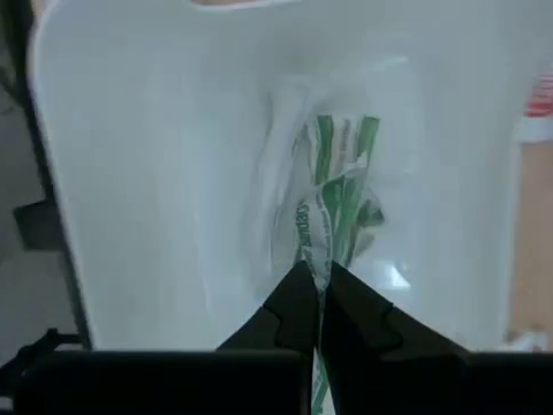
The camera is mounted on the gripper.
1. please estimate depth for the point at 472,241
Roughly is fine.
About 174 millimeters.
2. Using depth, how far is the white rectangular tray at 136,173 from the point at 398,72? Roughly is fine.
About 125 millimeters.
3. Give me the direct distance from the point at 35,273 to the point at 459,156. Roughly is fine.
About 1291 millimeters.
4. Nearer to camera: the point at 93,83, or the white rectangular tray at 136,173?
The point at 93,83.
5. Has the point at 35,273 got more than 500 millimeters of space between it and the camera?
Yes.
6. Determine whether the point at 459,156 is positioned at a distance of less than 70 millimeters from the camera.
No.
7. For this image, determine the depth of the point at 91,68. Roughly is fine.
About 143 millimeters.
